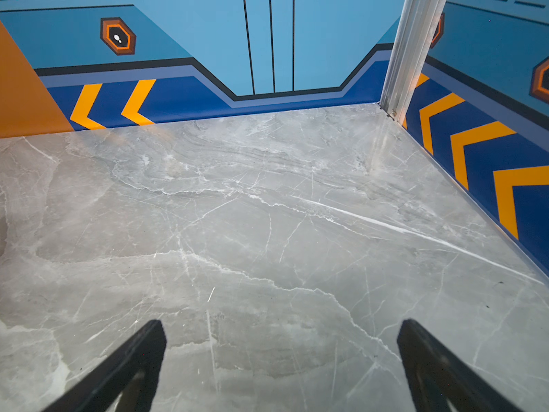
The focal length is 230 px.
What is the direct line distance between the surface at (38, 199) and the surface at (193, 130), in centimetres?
Around 19.9cm.

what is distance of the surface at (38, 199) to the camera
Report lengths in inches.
Around 11.2in.

